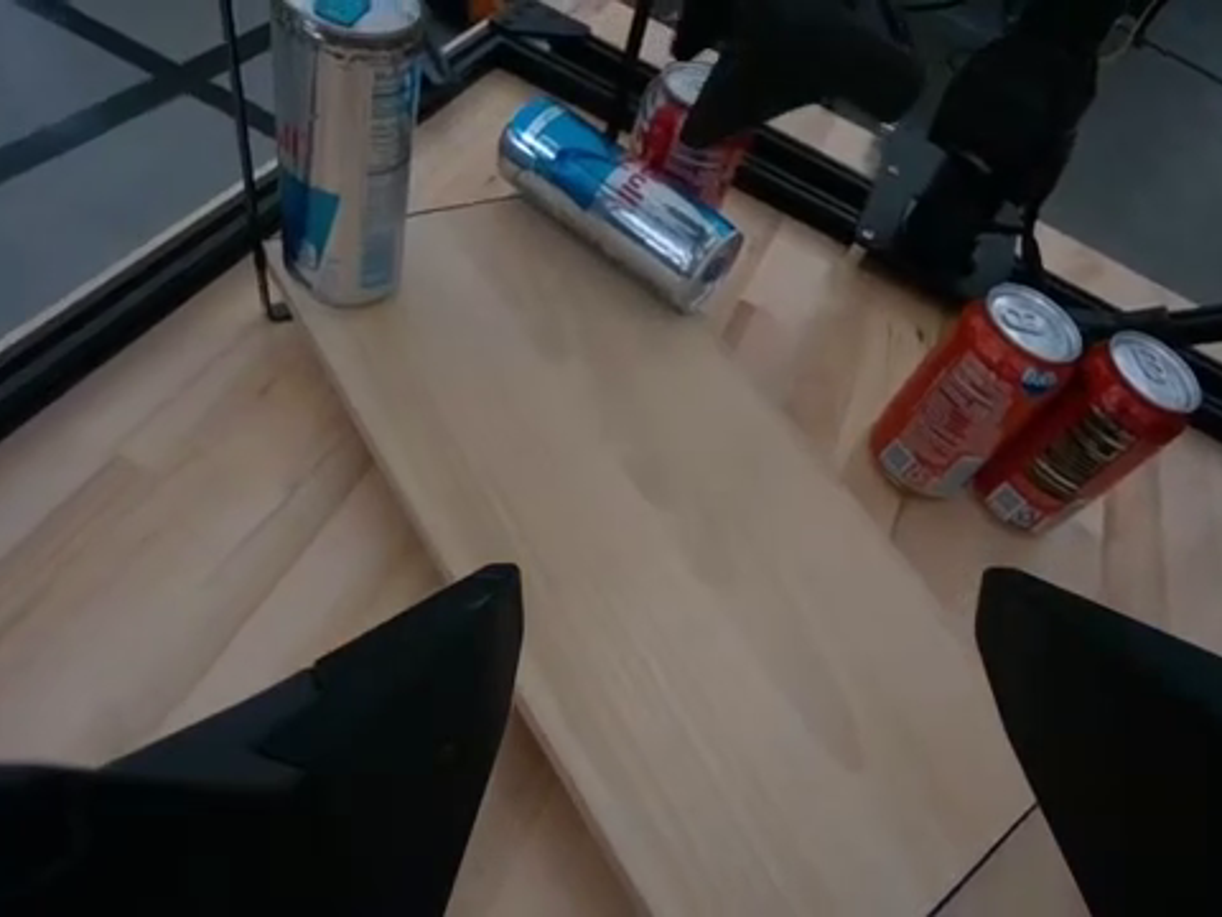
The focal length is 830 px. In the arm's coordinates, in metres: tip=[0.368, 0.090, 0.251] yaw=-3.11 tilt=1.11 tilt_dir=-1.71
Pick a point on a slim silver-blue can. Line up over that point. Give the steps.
Slim silver-blue can: at (344, 141)
Going straight down, the gripper lands: below the image
Gap right in the image: about -0.117 m
Gap up in the image: about 0.253 m
Image right, in the arm's axes = (cos(yaw), sin(yaw)) = (cos(-3.11), sin(-3.11)) = (-1.000, -0.032)
Image up, in the arm's axes = (-sin(yaw), cos(yaw)) = (0.032, -1.000)
Move = gap right * image right + gap up * image up = -0.117 * (-1.000, -0.032) + 0.253 * (0.032, -1.000) = (0.125, -0.249) m
Goal = tip + move = (0.368, 0.090) + (0.125, -0.249) = (0.493, -0.159) m
Length of the move = sqrt(0.125^2 + (-0.249)^2) = 0.279 m
Lined up before moving (within 0.02 m)? 0.279 >= 0.02, so no
